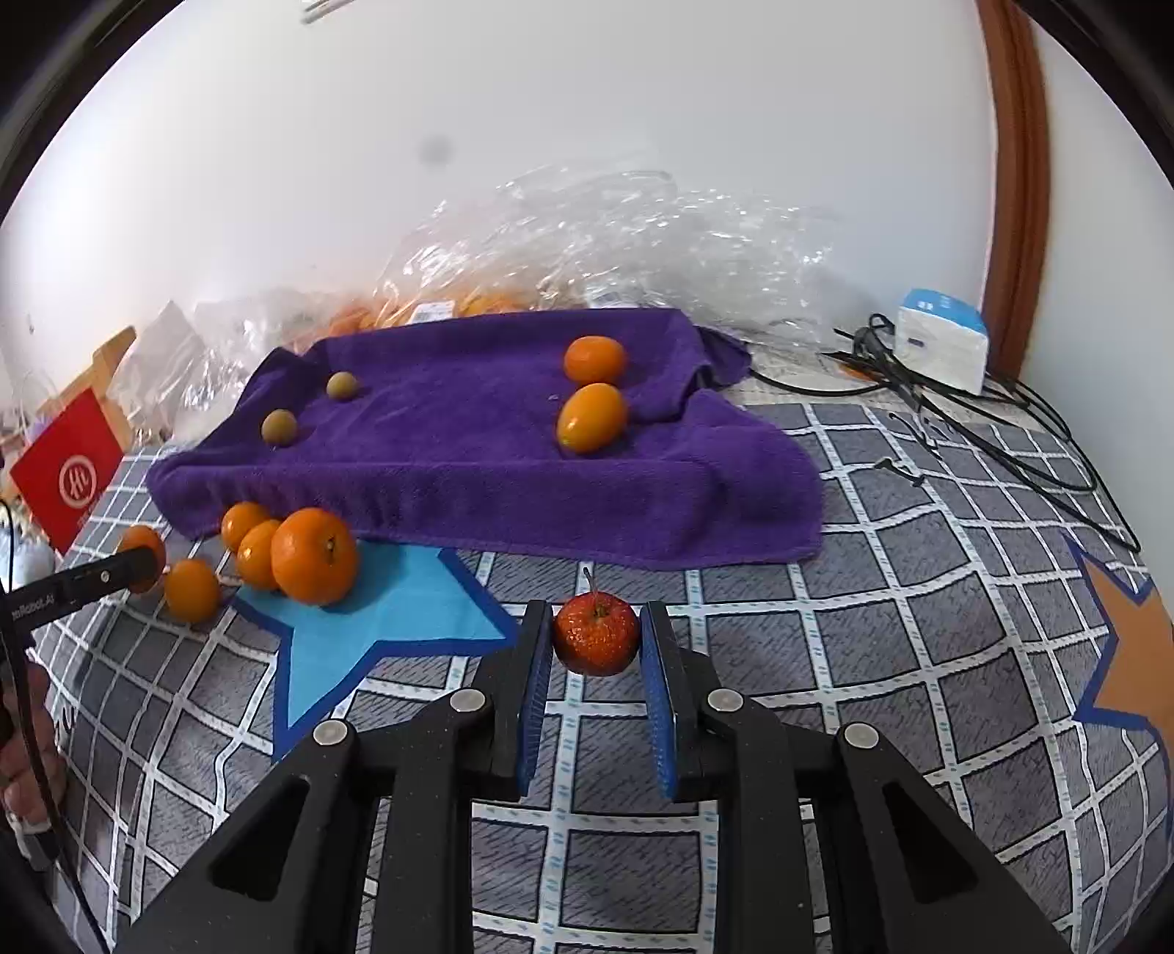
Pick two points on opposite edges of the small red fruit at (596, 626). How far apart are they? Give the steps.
Actual size ≈ 2.2 cm
Endpoints: (596, 592), (596, 675)
Apparent size = 675 − 592 = 83 px
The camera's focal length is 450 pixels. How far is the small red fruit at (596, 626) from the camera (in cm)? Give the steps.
Depth = focal length × actual size ÷ apparent size = 450 × 2.2 ÷ 83 = 11.9 cm
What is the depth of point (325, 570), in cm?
15.8
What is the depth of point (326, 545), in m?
0.160
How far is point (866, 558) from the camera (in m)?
0.168
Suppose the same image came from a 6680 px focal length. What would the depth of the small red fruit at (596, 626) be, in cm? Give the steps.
Depth = focal length × actual size ÷ apparent size = 6680 × 2.2 ÷ 83 = 177.1 cm
